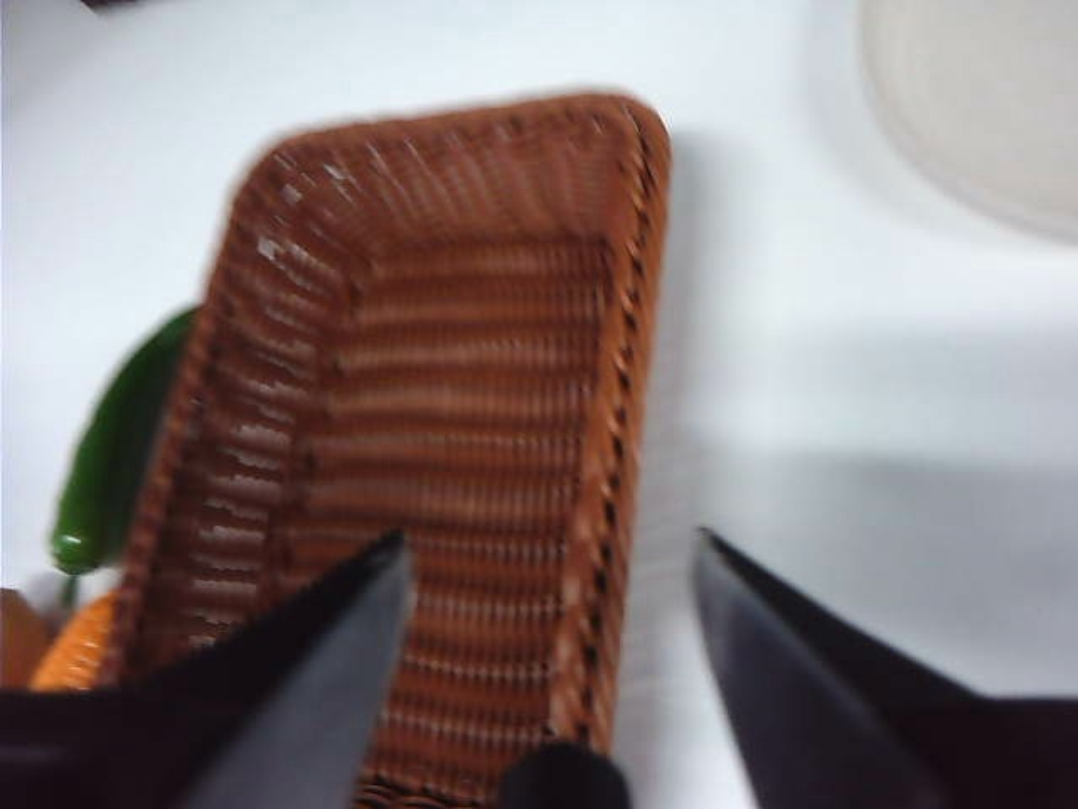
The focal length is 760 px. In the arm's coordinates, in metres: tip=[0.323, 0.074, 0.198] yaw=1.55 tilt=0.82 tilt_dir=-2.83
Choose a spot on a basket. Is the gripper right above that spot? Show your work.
Basket: pixel (455, 420)
Where the gripper would land: (703, 660)
Error right in the image: about -0.092 m
Error up in the image: about 0.092 m
Image right, in the arm's axes = (cos(yaw), sin(yaw)) = (cos(1.55), sin(1.55)) = (0.021, 1.000)
Image up, in the arm's axes = (-sin(yaw), cos(yaw)) = (-1.000, 0.021)
Move = error right * image right + error up * image up = -0.092 * (0.021, 1.000) + 0.092 * (-1.000, 0.021) = (-0.094, -0.090) m
Target = tip + move = (0.323, 0.074) + (-0.094, -0.090) = (0.229, -0.016) m
Length of the move = sqrt((-0.094)^2 + (-0.090)^2) = 0.130 m
Lined up (within 0.02 m)? 0.130 >= 0.02, so no
